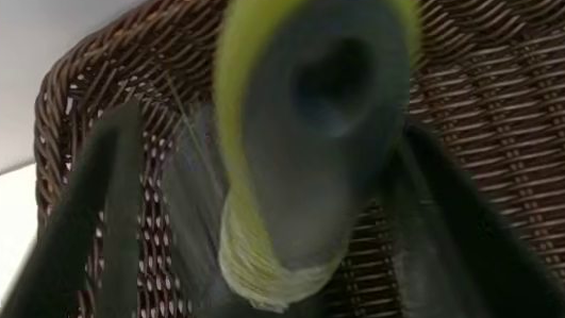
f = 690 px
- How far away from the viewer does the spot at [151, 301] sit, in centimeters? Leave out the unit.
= 32
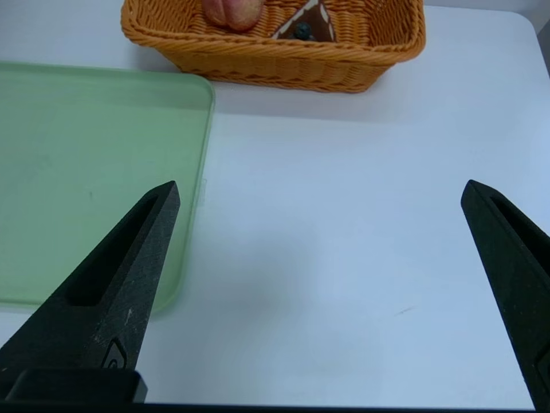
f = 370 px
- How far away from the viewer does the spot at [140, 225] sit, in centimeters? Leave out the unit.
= 10
